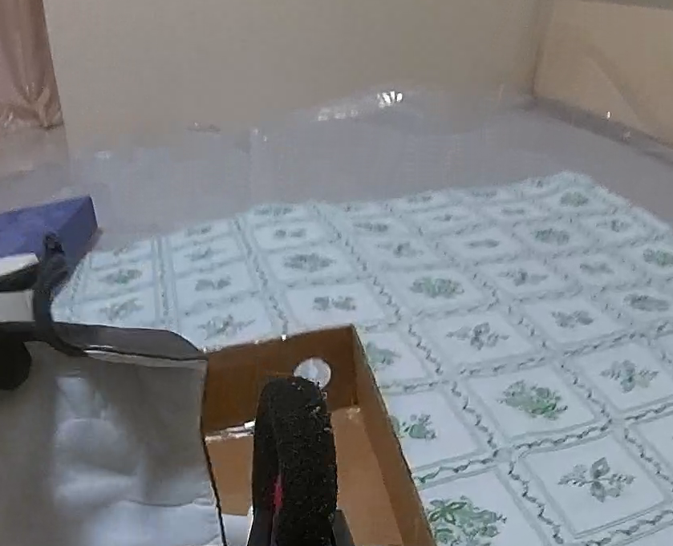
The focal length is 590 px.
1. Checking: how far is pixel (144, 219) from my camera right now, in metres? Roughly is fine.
That's 0.81 m.
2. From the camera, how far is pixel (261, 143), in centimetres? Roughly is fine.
The depth is 113 cm.
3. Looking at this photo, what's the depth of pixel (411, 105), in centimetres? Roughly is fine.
126 cm, roughly.
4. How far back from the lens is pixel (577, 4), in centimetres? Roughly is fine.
About 132 cm.
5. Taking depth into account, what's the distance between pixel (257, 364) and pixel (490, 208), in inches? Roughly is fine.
Looks like 19 in.
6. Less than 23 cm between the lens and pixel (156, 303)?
no
